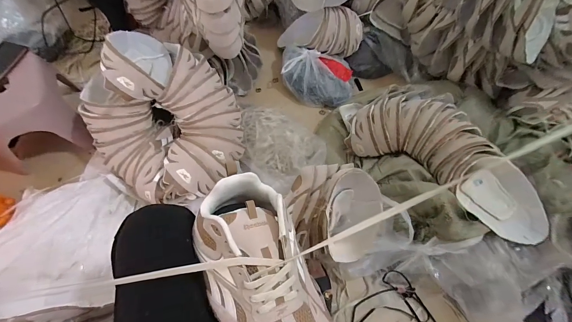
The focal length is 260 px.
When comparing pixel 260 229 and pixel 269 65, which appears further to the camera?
pixel 269 65

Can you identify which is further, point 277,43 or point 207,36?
point 277,43

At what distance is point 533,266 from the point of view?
1.959 feet

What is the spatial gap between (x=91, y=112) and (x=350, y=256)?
2.335 ft

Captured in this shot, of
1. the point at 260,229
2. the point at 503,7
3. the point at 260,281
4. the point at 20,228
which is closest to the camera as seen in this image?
the point at 260,281

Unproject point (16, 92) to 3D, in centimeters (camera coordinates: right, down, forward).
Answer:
(-70.9, -18.1, 67.9)

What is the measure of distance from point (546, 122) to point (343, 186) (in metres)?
0.662

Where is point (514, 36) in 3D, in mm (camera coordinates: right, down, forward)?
(567, -310, 641)

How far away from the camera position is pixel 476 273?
580 mm

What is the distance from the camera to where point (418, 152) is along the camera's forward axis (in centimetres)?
68.8

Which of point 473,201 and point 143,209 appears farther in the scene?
point 473,201

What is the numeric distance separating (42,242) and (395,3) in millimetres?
1224

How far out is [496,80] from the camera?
30.64 inches

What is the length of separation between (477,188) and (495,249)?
15.4 cm

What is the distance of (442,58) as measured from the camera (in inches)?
33.60

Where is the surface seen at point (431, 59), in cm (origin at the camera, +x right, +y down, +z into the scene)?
(49.7, -34.6, 87.9)

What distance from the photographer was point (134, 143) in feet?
2.160

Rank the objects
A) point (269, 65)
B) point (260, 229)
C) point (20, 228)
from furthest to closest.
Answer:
point (269, 65) → point (20, 228) → point (260, 229)

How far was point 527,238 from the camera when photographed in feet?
2.042

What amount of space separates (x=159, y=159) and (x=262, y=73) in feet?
1.716

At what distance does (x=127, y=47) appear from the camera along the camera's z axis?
2.174ft

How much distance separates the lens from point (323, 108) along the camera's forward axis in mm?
905

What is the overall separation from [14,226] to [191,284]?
570 mm
